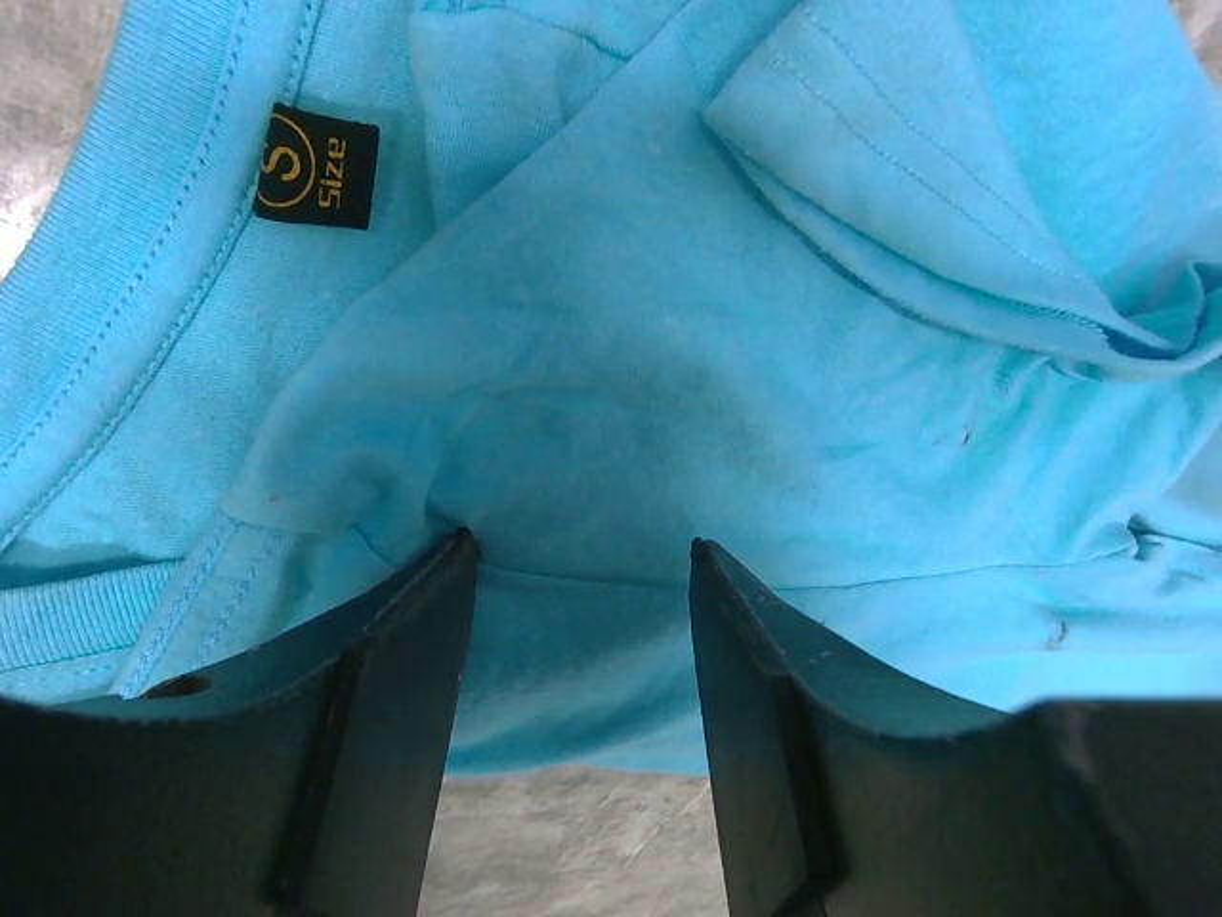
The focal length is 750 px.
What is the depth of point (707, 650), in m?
0.126
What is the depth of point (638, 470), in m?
0.148
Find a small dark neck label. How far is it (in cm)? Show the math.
Location: (319, 161)
Edges: (310, 222), (328, 119)
Size in the image = √((328 − 310)² + (222 − 119)²) = 105 px
Real size ≈ 1.5 cm
Distance from the camera = focal length × real size / size in the image = 750 × 1.5 / 105 = 10.7 cm
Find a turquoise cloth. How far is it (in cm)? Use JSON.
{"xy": [829, 287], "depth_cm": 14.4}
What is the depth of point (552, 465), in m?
0.142
